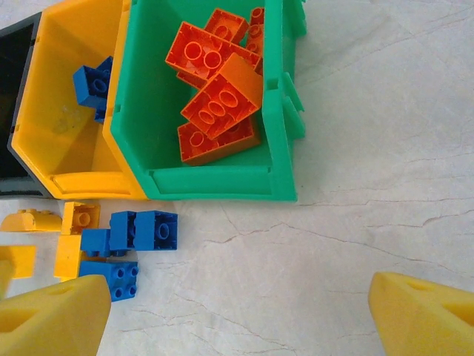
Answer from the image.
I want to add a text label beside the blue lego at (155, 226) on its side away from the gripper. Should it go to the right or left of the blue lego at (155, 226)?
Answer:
Left
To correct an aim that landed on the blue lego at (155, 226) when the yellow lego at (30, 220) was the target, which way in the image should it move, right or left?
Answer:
Left
